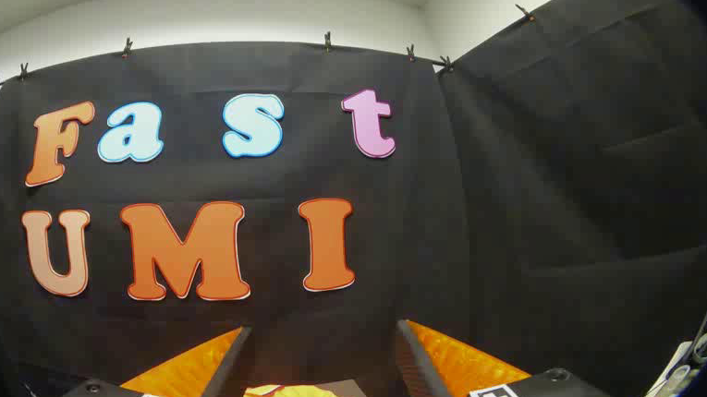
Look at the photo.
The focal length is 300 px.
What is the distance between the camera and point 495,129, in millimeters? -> 952 mm.
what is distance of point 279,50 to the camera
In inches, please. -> 39.7 in.
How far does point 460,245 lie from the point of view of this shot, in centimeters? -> 100.0 cm.
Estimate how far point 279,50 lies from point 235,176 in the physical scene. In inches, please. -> 24.0 in.
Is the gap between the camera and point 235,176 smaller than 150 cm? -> Yes.
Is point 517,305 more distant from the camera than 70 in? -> No.
